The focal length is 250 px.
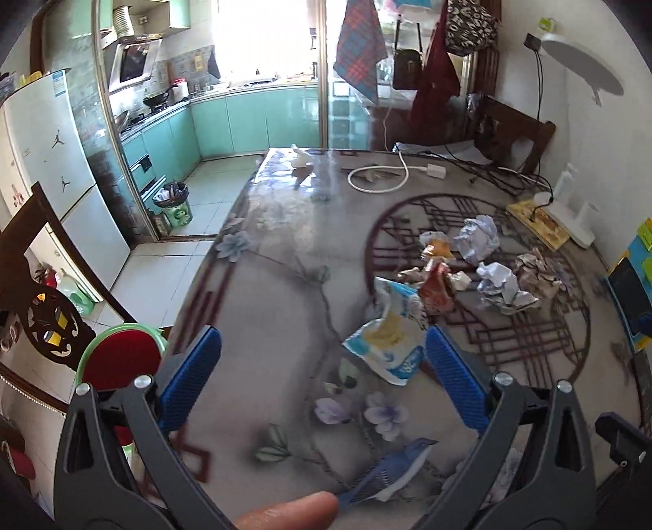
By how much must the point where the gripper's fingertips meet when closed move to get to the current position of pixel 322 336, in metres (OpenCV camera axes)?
(-0.002, 0.052, 0.131)

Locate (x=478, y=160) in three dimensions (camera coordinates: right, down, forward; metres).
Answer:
(0.501, -0.312, 0.666)

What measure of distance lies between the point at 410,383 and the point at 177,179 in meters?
2.527

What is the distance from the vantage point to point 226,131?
229.4 centimetres

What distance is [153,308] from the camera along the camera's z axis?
1146 millimetres

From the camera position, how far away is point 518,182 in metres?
0.548

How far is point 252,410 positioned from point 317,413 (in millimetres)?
62

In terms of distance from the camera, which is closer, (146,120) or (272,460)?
(272,460)

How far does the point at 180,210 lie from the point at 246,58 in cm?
198.5

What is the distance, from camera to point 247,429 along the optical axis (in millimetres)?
186

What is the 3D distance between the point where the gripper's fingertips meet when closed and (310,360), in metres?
0.133

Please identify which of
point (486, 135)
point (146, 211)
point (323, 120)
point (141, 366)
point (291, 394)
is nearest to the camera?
point (291, 394)

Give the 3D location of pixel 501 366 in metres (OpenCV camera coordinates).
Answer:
(0.204, 0.128, 0.216)

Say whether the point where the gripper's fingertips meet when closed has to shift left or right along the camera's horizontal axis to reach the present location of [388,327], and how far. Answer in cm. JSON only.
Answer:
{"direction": "right", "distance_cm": 6.4}

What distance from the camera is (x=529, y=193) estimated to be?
1.656 feet

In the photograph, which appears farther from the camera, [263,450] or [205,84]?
[205,84]

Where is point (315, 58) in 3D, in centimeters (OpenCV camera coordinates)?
(-10.1, -215.5, 211.9)

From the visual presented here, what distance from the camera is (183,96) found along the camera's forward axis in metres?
2.036

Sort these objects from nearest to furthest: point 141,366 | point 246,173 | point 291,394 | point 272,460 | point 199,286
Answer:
point 272,460 < point 291,394 < point 199,286 < point 141,366 < point 246,173

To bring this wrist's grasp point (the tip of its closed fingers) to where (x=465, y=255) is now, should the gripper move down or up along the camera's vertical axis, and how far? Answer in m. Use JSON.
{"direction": "up", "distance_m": 0.036}

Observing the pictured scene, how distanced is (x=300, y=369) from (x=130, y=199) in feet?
5.739

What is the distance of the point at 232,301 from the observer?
29.4cm

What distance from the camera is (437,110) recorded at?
0.856m

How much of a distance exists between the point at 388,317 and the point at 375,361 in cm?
4.6

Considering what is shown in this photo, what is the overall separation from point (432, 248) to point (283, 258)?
0.662 feet

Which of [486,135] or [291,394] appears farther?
[486,135]

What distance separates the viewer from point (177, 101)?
6.600 feet
